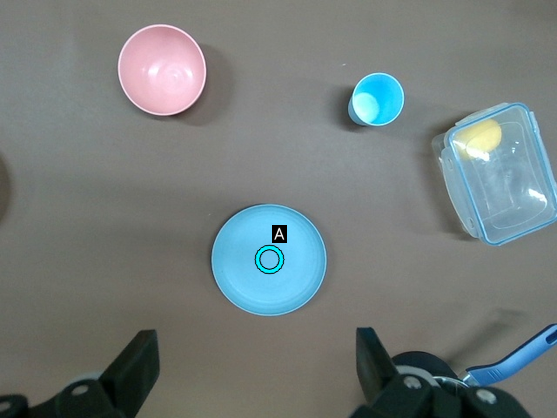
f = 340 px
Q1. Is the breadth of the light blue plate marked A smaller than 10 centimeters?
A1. nope

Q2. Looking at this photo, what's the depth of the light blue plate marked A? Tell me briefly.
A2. The light blue plate marked A sits about 60.7 centimeters away.

